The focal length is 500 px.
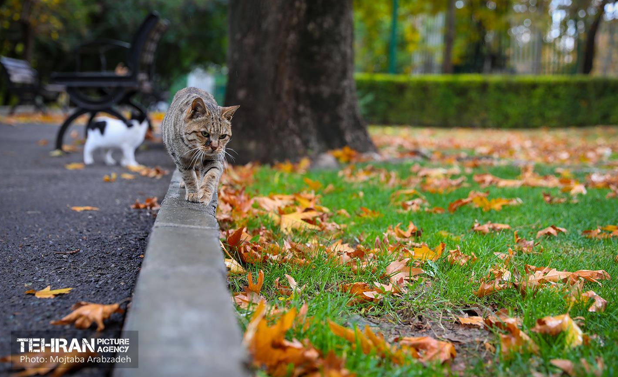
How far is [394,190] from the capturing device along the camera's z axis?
4.17 m

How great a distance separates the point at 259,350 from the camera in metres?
1.46

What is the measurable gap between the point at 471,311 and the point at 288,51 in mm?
3920

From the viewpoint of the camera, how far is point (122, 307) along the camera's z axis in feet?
6.03

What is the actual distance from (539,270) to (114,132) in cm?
414

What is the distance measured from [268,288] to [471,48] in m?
18.4

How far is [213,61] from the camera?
17.2 metres

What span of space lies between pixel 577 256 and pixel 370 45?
21900 mm

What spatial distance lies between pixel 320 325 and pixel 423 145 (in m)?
7.24

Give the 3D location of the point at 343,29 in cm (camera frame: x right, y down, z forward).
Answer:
(39, -183, 577)

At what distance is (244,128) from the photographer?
535 cm

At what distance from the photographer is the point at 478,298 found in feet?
6.93

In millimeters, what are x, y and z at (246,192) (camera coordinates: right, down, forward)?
(-469, 30, 3794)

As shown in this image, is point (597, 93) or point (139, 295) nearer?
point (139, 295)

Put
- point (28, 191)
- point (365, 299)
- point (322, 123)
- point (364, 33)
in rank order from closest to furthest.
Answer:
1. point (365, 299)
2. point (28, 191)
3. point (322, 123)
4. point (364, 33)

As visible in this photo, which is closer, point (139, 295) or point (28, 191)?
point (139, 295)

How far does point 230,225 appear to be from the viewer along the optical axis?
9.72 feet

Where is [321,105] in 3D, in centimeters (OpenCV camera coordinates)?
(15, -95, 574)

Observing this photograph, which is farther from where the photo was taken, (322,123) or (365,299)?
(322,123)

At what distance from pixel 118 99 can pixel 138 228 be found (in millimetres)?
3416

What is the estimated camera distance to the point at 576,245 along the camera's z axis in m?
2.81

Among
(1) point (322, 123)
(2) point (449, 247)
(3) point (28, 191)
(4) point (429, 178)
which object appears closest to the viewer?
(2) point (449, 247)

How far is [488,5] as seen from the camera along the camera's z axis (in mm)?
18852
